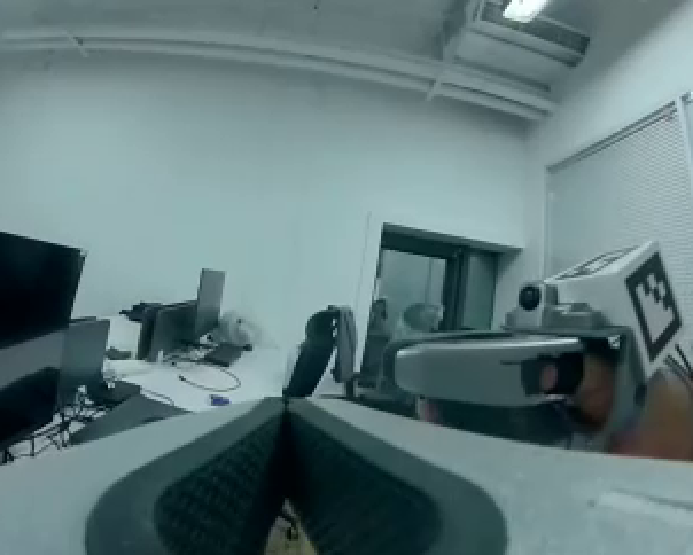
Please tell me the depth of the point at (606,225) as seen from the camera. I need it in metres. That's 2.002 metres.
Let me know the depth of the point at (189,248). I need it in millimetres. 2367 millimetres.
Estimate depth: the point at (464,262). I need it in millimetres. Estimated at 3011 millimetres.
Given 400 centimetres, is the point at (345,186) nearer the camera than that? Yes.
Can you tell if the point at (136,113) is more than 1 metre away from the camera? Yes.
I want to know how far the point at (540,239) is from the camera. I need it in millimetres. About 2599 millimetres from the camera.
